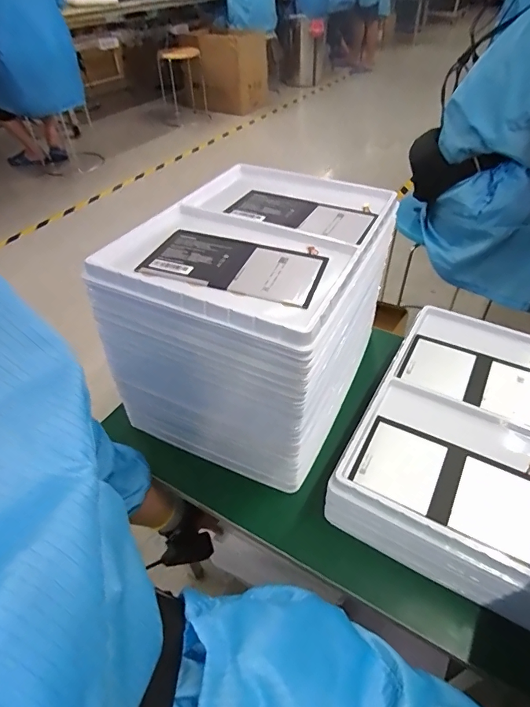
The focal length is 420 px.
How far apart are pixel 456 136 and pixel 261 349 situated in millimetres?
820

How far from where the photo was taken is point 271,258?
0.441 meters

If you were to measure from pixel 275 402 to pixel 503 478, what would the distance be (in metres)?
0.245

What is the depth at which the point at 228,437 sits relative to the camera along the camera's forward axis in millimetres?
473

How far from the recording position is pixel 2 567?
0.518 ft

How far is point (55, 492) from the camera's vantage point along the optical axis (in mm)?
189

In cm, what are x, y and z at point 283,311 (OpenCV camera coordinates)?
(1.6, -3.8, 38.1)

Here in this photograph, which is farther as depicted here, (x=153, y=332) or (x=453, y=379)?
(x=453, y=379)

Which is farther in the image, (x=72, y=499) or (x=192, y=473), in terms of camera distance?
(x=192, y=473)

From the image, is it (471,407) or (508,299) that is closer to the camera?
(471,407)

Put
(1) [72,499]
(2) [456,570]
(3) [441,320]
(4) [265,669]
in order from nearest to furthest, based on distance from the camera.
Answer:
(1) [72,499]
(4) [265,669]
(2) [456,570]
(3) [441,320]

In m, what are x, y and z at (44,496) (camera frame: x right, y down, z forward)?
(-0.097, 0.063, 0.185)

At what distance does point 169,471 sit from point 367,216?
0.396 meters

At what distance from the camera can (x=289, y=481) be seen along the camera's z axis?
0.477 m

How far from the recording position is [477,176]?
0.900 m

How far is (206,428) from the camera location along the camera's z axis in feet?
1.578

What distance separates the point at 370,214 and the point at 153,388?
0.336 meters

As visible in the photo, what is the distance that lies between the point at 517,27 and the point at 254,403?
37.27 inches

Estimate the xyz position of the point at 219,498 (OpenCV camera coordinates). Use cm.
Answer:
(-5.5, 17.3, 50.3)

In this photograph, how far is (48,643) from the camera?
0.152m

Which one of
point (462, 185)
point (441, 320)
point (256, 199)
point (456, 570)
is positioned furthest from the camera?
point (462, 185)

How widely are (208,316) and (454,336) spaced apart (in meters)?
0.365

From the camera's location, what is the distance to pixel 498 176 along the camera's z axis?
0.868 metres
